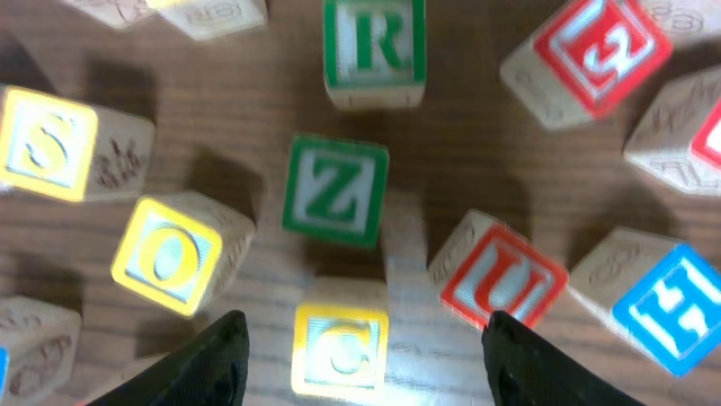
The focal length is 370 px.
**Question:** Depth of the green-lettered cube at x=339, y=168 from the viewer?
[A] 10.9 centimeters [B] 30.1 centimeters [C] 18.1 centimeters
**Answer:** [A] 10.9 centimeters

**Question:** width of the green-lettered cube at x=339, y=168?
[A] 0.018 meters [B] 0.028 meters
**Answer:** [B] 0.028 meters

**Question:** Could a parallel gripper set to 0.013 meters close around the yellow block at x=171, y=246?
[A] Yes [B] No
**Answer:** [B] No

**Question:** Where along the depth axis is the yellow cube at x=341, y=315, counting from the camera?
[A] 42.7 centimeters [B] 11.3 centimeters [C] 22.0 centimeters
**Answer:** [B] 11.3 centimeters

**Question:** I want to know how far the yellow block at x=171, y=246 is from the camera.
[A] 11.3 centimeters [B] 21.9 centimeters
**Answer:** [A] 11.3 centimeters

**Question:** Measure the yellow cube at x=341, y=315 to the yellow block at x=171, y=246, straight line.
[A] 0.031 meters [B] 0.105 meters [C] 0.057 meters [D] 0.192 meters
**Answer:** [C] 0.057 meters

